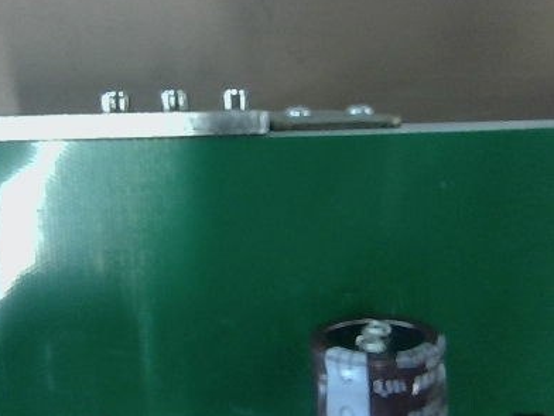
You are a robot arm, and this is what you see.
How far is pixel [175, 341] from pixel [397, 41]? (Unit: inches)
about 5.1 inches
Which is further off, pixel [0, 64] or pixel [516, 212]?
pixel [0, 64]
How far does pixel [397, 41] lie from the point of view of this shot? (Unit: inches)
about 8.9 inches
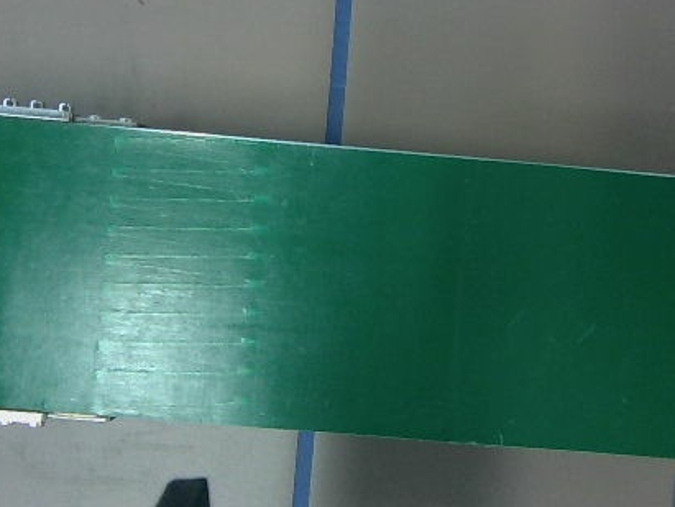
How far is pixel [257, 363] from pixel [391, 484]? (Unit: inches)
about 5.2 inches
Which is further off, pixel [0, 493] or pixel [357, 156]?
pixel [0, 493]
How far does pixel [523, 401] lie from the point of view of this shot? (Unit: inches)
about 15.9 inches
